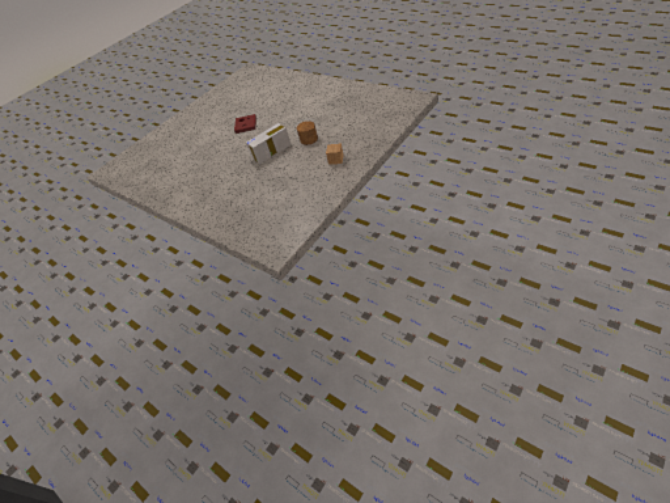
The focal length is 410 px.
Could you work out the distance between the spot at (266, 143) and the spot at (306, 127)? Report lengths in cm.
12
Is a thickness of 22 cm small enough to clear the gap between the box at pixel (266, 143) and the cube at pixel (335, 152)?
no
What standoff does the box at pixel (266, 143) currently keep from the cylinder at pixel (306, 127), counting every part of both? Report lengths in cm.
3
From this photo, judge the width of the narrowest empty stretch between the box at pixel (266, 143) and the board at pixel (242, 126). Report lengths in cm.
12
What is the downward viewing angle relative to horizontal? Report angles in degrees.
48
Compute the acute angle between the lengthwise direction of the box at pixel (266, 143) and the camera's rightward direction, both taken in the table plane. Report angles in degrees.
40
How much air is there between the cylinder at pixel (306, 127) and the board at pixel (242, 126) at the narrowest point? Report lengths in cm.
17
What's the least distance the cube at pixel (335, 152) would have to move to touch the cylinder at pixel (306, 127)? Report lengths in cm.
8
